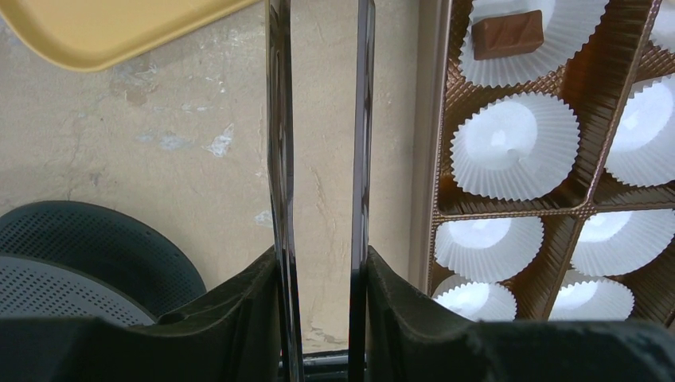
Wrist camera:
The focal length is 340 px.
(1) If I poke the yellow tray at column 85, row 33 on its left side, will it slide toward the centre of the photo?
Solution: yes
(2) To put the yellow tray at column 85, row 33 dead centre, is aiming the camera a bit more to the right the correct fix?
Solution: no
